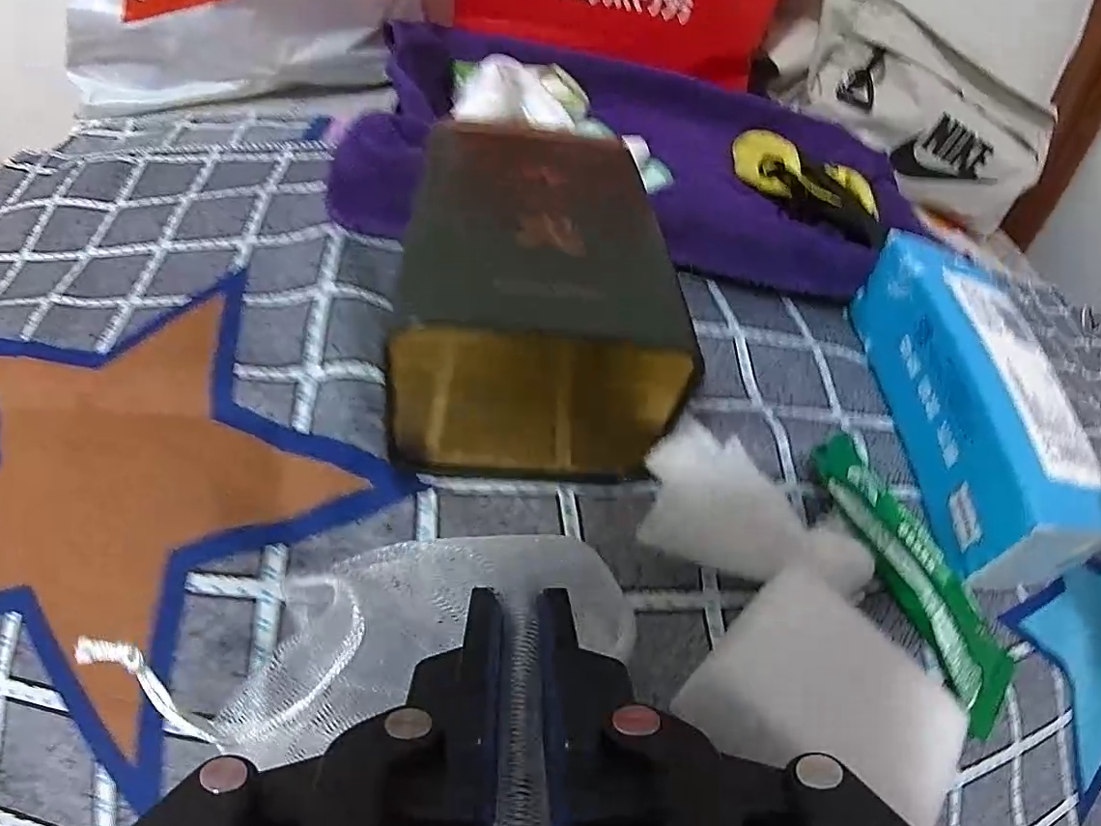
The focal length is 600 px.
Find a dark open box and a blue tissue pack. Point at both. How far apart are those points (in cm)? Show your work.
Dark open box: pixel (540, 327), depth ~ 13.3 cm
Blue tissue pack: pixel (979, 404), depth ~ 17.3 cm
Difference in the image plane ~ 17.0 cm
Depth difference = 17.3 - 13.3 = 4.0 cm
Total distance = sqrt(difference in the image plane**2 + depth difference**2) = sqrt(17.0**2 + 4.0**2) = 17.5 cm
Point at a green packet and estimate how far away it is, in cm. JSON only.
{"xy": [912, 587], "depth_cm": 16.6}
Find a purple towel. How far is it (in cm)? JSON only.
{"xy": [719, 191], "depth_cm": 31.0}
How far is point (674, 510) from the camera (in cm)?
16.1
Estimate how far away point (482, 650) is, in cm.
10.0
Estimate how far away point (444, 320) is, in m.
0.131
